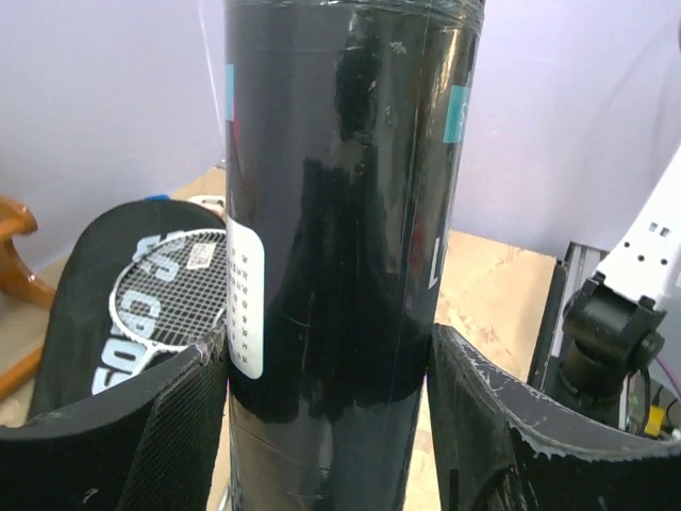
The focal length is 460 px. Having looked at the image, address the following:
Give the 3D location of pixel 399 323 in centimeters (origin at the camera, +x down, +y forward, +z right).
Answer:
(1.7, 11.3, 1.5)

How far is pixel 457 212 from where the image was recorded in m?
0.813

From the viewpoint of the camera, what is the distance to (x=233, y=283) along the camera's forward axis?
0.119m

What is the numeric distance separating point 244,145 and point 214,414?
0.069 meters

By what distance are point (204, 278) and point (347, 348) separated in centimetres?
58.8

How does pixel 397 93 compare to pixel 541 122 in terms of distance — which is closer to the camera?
pixel 397 93

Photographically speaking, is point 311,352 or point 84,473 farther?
point 311,352

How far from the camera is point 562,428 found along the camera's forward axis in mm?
71

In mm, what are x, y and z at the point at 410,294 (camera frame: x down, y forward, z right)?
(10, 111, 17)

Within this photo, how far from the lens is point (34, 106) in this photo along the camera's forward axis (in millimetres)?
648

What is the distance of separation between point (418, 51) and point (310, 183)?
3.3 centimetres

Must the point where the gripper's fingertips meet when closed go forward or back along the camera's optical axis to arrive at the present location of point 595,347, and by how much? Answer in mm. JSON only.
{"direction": "forward", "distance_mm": 283}

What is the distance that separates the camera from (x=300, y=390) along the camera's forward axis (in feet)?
0.384

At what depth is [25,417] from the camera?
50.4cm

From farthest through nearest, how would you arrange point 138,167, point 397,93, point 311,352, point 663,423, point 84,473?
point 138,167, point 663,423, point 311,352, point 397,93, point 84,473

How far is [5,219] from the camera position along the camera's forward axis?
0.529 metres

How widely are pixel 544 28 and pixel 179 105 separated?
641 mm

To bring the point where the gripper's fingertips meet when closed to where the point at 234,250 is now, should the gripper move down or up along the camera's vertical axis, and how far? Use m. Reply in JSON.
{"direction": "up", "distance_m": 0.028}

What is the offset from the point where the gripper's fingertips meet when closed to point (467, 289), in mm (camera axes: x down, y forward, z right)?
(23, 515, 187)

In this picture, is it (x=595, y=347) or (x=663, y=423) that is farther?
(x=663, y=423)

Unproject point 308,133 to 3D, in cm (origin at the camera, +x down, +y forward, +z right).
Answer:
(-2.4, 9.3, -0.6)

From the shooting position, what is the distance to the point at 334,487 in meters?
0.132

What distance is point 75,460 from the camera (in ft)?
0.203

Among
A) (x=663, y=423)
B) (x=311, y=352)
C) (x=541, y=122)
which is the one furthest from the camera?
(x=541, y=122)

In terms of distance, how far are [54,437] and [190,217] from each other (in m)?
0.748

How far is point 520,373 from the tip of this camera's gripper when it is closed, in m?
0.462

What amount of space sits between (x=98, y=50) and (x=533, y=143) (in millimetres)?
673
